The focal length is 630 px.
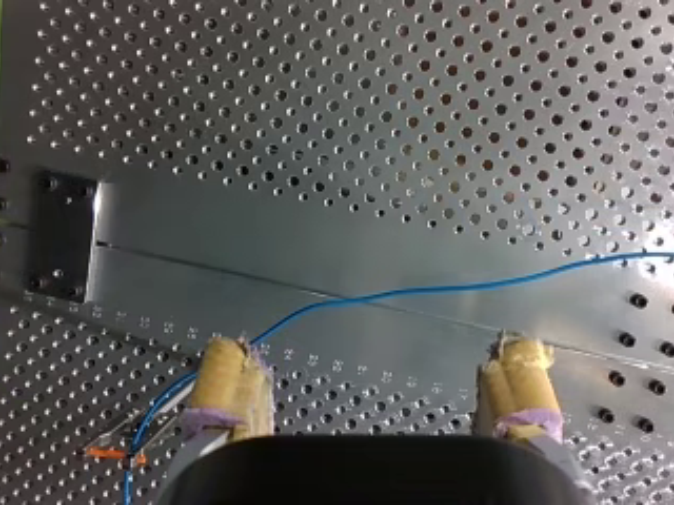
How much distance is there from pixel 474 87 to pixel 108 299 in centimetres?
33.0

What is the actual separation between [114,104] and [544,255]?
0.34 meters

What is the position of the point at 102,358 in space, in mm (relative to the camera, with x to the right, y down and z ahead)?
(-192, 87, 528)

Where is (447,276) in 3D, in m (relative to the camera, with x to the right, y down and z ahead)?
(0.084, 0.018, 0.474)

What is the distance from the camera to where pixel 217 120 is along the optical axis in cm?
48.7

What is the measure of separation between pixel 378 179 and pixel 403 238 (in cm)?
4.8

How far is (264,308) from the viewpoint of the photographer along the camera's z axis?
501 mm

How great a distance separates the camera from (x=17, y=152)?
51.6 centimetres

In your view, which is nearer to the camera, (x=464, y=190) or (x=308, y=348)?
(x=464, y=190)

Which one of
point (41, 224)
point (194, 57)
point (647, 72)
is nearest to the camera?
point (647, 72)

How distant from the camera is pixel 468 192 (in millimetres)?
464

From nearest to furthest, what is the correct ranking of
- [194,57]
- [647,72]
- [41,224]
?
[647,72]
[194,57]
[41,224]

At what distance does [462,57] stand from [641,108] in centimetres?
12.9

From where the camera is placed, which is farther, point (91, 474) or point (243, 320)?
point (91, 474)

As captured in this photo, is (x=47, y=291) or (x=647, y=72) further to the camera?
(x=47, y=291)

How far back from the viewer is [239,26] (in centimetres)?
47.5

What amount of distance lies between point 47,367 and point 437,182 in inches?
13.90

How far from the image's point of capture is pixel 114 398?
0.53 m

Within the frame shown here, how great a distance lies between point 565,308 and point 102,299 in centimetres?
36.3

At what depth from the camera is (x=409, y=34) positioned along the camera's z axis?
45.6 centimetres

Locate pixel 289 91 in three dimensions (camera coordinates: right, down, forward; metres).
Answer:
(-0.035, -0.119, 0.475)

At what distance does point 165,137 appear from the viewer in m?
0.49

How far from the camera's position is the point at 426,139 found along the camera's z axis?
0.47 m
